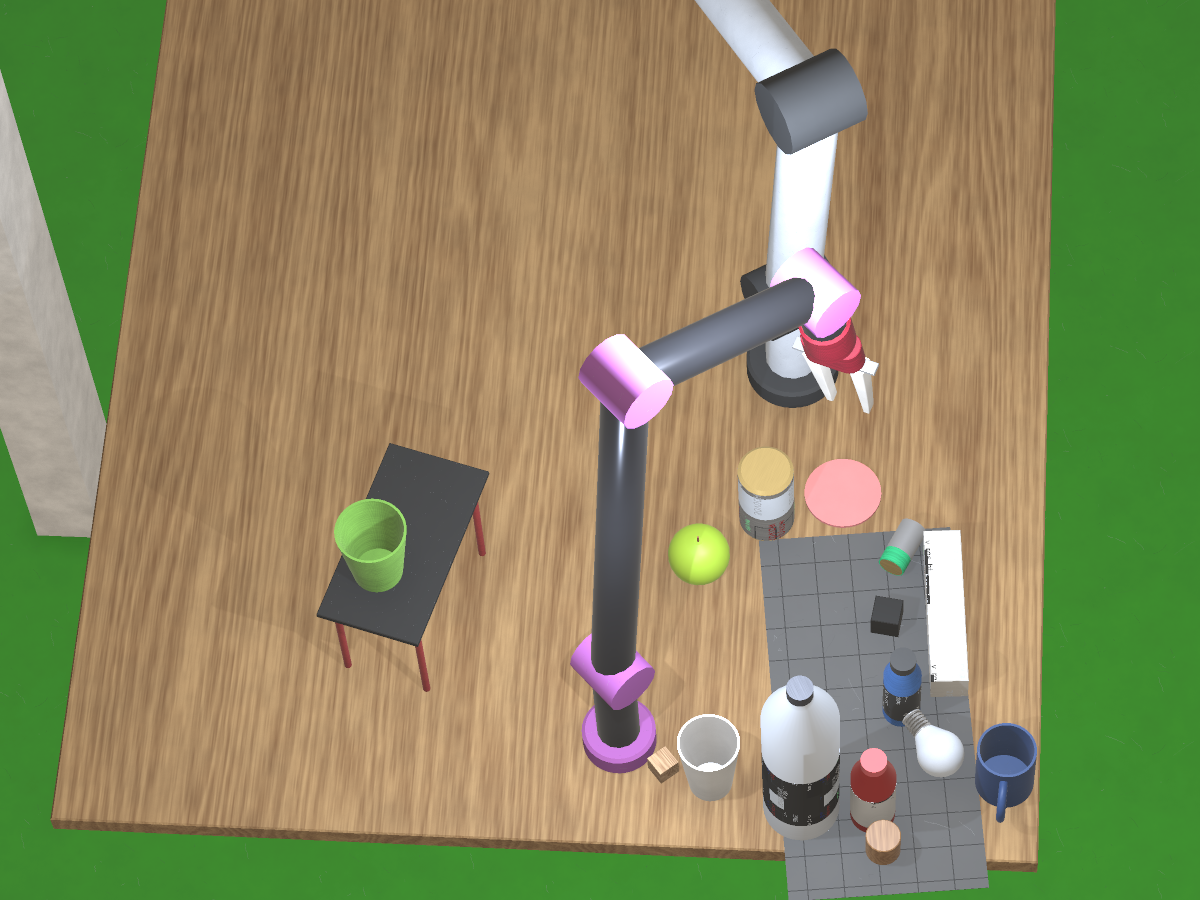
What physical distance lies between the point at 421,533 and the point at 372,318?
435 mm

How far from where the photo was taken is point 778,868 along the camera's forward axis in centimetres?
581.6

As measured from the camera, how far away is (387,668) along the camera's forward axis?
505.2 centimetres

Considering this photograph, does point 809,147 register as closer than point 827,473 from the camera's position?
Yes

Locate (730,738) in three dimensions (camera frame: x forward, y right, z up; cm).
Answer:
(490.1, 14.9, -33.0)

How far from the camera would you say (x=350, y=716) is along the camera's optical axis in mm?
5024

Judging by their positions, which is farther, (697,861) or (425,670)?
(697,861)

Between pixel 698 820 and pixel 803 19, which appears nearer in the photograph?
pixel 698 820

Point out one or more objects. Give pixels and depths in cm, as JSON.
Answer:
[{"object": "cube", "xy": [663, 764], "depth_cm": 494.7}, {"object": "bottle", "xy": [800, 760], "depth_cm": 473.0}]

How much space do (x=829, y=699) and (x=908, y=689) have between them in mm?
195

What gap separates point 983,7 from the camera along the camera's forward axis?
5.469 m

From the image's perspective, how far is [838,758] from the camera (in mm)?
4798

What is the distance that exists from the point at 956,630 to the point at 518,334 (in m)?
0.681

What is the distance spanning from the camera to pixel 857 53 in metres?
5.444

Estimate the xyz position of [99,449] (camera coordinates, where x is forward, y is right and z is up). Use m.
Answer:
(6.065, -0.709, 0.001)

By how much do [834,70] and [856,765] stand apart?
80.3 centimetres

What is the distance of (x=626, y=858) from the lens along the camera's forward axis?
19.137ft

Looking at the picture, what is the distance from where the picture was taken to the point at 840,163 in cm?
536.5
